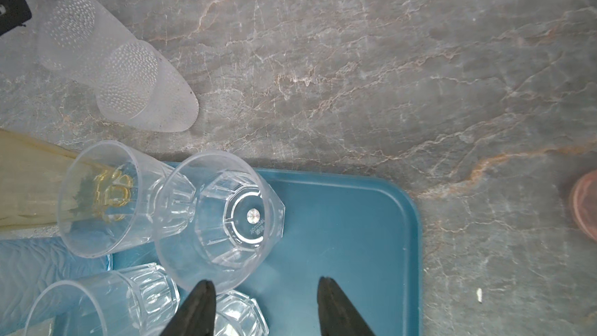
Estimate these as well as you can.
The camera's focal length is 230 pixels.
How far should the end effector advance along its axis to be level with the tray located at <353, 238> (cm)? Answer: 9
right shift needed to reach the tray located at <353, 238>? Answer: yes
